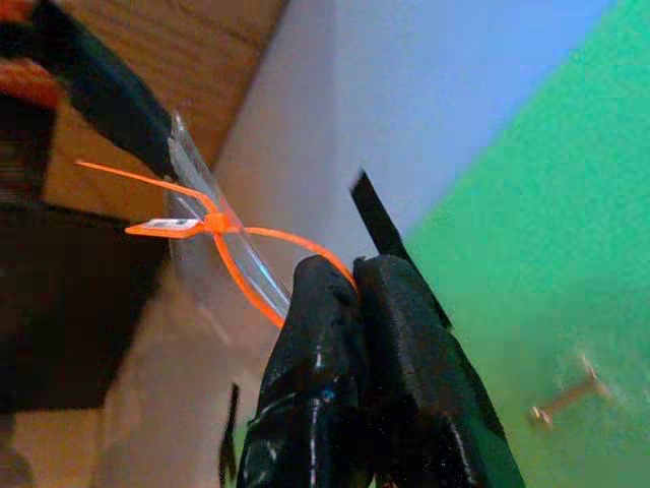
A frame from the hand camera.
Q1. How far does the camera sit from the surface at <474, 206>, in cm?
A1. 18.5 cm

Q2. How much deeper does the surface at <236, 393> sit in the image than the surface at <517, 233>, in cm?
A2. 19.5 cm

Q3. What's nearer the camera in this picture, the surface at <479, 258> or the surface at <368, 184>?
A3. the surface at <479, 258>

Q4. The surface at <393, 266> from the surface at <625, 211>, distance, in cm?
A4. 10.1 cm

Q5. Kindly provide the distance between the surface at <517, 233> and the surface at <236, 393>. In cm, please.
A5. 28.7 cm

